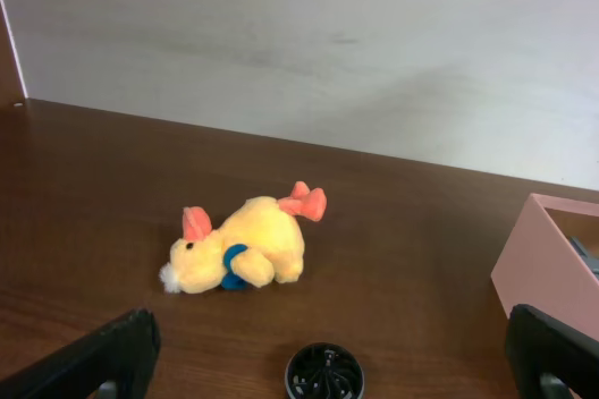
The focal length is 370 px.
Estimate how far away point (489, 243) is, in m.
0.441
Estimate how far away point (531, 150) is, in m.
0.608
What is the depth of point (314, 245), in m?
0.391
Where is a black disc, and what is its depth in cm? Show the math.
Pixel: (325, 374)
Endpoints: (286, 370), (361, 370)
Span in the image = 361 - 286 = 75 px
Actual span ≈ 4.9 cm
Distance from the camera = focal length × actual span / span in the image = 370 × 4.9 / 75 = 24.2 cm
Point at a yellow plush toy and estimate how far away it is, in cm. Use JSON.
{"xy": [234, 256], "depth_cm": 29.2}
